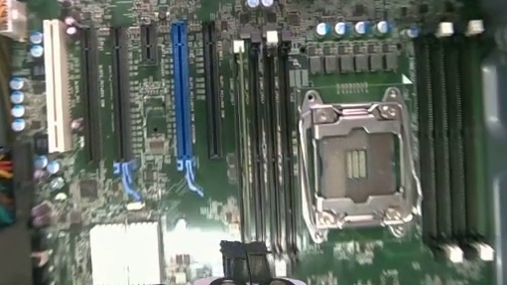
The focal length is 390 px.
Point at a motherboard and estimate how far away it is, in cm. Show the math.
Position in the image: (287, 104)
Edges: (37, 157), (480, 133)
Span in the image = √((480 - 37)² + (157 - 133)²) = 444 px
Physical span ≈ 30.1 cm
Depth = focal length × physical span / span in the image = 390 × 30.1 / 444 = 26.4 cm
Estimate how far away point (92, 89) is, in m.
0.262
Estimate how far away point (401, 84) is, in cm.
26.7
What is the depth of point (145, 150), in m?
0.264
